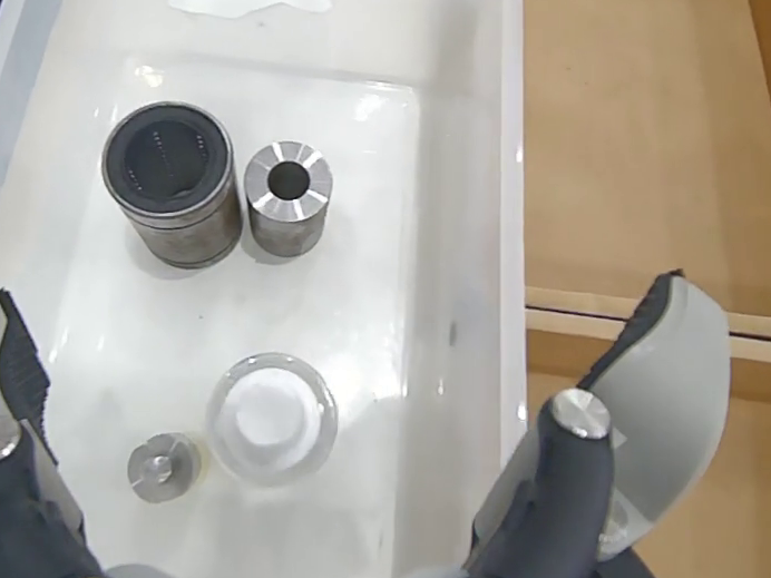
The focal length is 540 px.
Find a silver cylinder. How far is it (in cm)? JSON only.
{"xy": [167, 162], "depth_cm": 24.0}
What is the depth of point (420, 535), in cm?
22.9
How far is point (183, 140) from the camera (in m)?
0.226
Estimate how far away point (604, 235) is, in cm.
28.2
